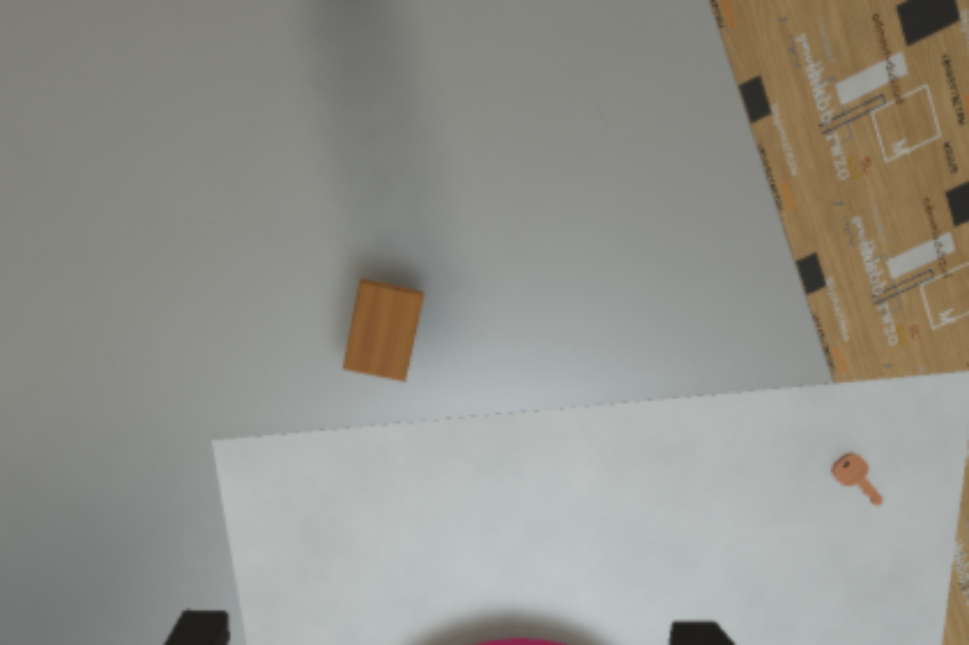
Projected onto the approach axis, the distance from the fingertips to the block comes to 26 centimeters.
For the fingertips to be even with the spot at pixel (x=482, y=378), the arm must advance 28 centimeters.
The sideways correction needed to align the end effector with the key is 27 centimeters to the right.
The distance from the fingertips to the spot at pixel (x=958, y=415) is 42 centimeters.
From the hand's current position, the block is to the left.
